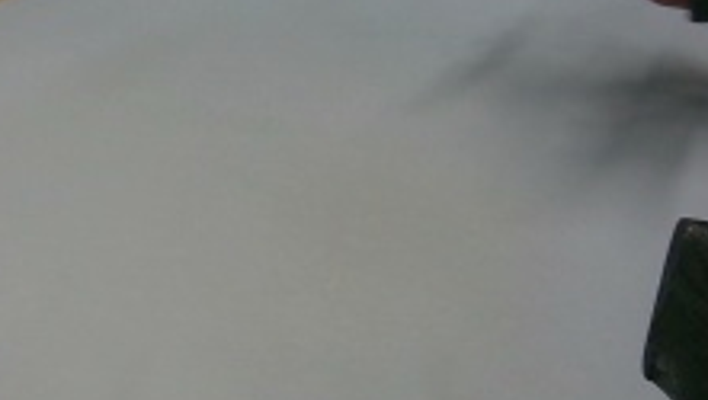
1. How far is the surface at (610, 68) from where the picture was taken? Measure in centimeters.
46.5 cm.
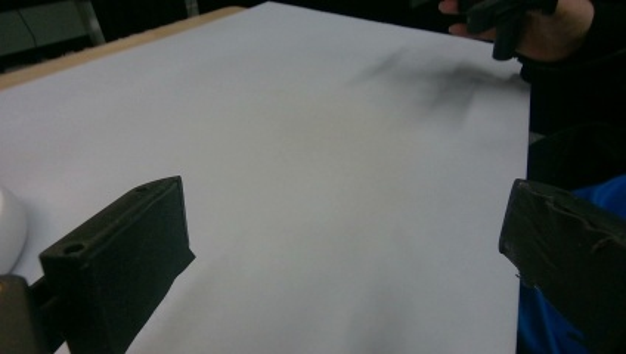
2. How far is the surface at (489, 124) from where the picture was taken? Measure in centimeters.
33.0 cm.
